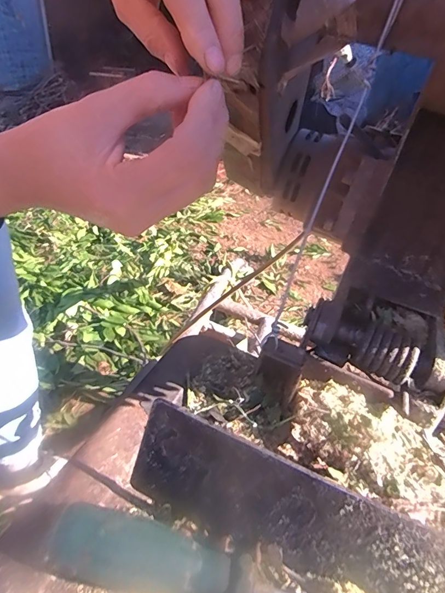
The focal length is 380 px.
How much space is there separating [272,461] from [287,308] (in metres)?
1.181

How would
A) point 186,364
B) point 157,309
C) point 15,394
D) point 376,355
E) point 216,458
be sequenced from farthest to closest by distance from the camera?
point 157,309 → point 15,394 → point 186,364 → point 376,355 → point 216,458

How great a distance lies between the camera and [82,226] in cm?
169.5

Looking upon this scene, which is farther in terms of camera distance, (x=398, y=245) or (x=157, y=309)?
(x=157, y=309)

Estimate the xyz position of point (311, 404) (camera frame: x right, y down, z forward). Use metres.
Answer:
(0.063, 0.076, 0.279)

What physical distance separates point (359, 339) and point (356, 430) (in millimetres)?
65

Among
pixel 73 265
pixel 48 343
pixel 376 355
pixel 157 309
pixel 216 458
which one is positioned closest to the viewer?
pixel 216 458

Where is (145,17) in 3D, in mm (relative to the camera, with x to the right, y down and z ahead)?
(-43, -157, 198)

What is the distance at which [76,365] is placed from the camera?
43.58 inches

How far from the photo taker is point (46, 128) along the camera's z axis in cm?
18.7

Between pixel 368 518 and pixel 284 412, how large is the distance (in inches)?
4.29

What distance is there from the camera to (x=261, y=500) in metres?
0.197

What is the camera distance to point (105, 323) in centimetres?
121.9

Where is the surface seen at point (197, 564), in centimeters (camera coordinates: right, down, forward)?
(-1.1, 12.0, 18.5)

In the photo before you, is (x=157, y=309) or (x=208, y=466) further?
(x=157, y=309)

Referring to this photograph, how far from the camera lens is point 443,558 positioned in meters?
0.178

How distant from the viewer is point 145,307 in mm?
1301

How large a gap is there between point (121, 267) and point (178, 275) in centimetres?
21.1

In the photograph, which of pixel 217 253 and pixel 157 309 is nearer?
pixel 157 309

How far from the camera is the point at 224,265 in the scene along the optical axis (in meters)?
1.526

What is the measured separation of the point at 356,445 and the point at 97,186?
8.87 inches

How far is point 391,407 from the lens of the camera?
0.280m

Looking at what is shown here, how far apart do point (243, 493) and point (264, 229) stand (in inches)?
66.00
